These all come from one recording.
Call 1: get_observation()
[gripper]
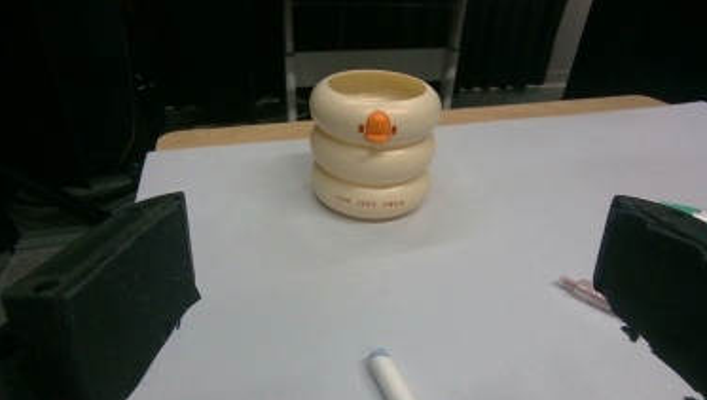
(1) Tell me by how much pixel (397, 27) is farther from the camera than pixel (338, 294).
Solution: 165.9 cm.
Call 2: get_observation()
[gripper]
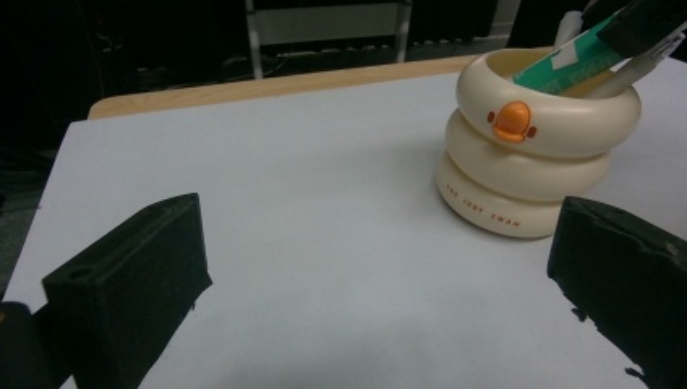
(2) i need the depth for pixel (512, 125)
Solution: 18.6 cm.
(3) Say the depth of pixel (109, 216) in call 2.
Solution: 24.3 cm.
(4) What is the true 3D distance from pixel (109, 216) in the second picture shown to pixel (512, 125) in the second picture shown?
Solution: 26.4 cm.
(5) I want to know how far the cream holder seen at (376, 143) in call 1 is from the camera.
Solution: 29.0 cm.
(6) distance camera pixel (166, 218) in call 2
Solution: 7.3 cm.
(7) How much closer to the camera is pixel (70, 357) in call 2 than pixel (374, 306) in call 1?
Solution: 20.4 cm.
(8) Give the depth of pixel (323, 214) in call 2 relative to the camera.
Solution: 25.0 cm.
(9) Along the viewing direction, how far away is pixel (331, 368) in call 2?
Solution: 17.0 cm.
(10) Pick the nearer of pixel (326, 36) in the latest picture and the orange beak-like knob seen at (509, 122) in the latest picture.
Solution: The orange beak-like knob seen at (509, 122) in the latest picture.
